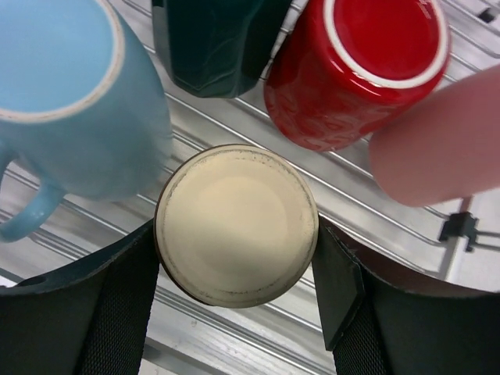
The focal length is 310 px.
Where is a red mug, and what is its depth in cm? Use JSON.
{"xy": [358, 60], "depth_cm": 14.5}
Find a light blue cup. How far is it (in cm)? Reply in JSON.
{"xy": [86, 121], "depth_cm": 10.5}
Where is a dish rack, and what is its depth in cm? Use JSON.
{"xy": [273, 337], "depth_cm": 24.4}
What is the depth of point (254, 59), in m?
0.183
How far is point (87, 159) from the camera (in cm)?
12.5
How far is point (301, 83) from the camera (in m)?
0.171
